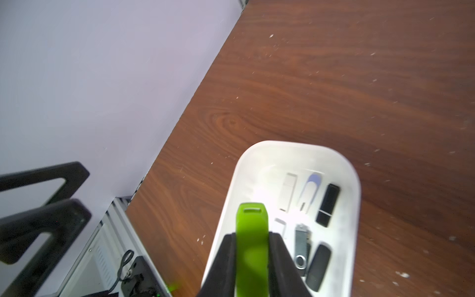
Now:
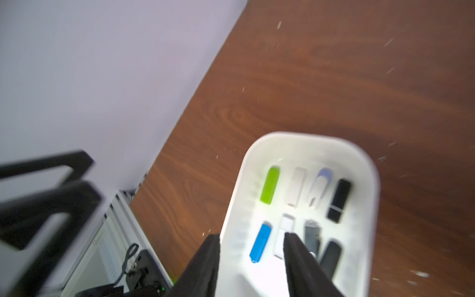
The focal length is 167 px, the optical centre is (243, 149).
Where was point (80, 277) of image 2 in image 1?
[74, 285]
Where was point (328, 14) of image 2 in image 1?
[317, 26]
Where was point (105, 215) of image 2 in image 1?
[101, 222]
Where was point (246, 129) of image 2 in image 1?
[240, 136]
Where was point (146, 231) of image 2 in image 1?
[142, 237]
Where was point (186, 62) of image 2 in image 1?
[182, 71]
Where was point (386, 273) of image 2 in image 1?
[372, 274]
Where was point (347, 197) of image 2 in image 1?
[336, 202]
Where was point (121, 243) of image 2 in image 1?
[116, 250]
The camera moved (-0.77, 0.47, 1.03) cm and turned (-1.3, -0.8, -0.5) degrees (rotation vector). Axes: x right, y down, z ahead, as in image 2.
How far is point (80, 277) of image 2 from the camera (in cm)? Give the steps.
Match in image 1: (74, 285)
Lens distortion: small, but non-square pixels can throw off triangulation
Depth by eye ≈ 44.2 cm
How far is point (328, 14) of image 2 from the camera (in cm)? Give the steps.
Match in image 1: (317, 26)
Lens distortion: small, but non-square pixels can throw off triangulation
Depth by eye ≈ 35.8 cm
